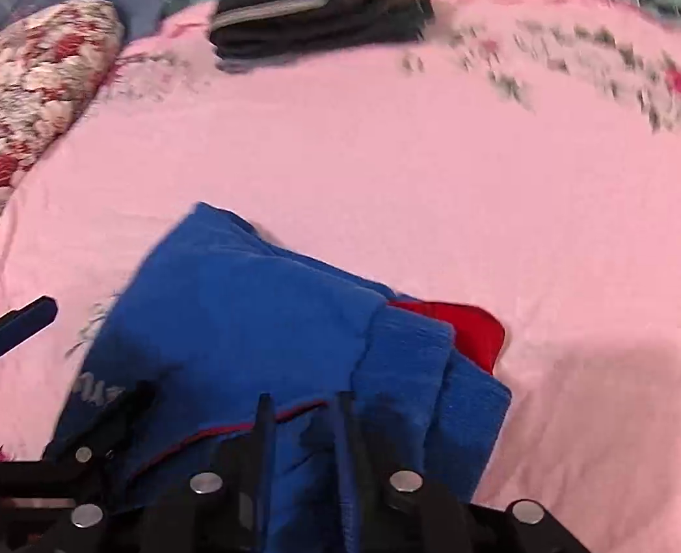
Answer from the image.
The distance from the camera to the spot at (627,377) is 17.2 centimeters.
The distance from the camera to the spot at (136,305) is 19.4 centimeters.
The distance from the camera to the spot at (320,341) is 15.9 centimeters.
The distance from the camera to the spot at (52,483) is 10.4 centimeters.
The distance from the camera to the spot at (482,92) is 33.0 centimeters.
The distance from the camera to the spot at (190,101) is 45.4 centimeters.
